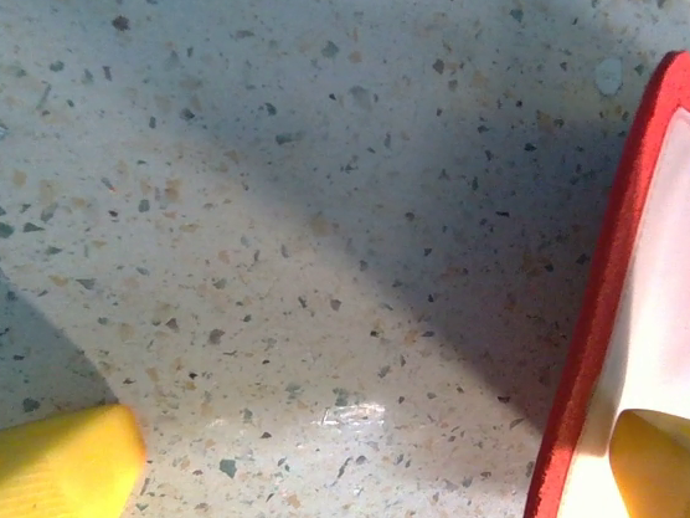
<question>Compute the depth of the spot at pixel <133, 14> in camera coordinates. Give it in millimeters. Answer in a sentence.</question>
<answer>The distance between the lens and the spot at pixel <133, 14> is 82mm.</answer>
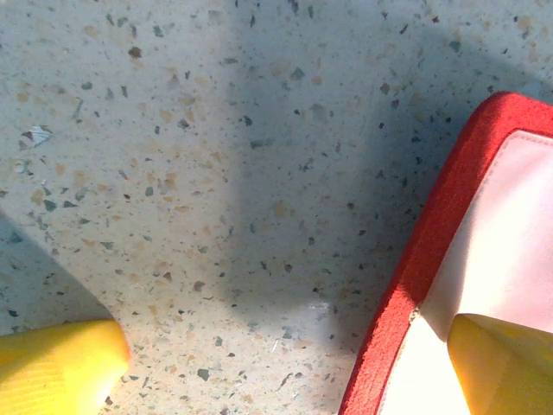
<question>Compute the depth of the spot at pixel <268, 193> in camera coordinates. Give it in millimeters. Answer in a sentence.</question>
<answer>The distance between the lens and the spot at pixel <268, 193> is 84mm.</answer>
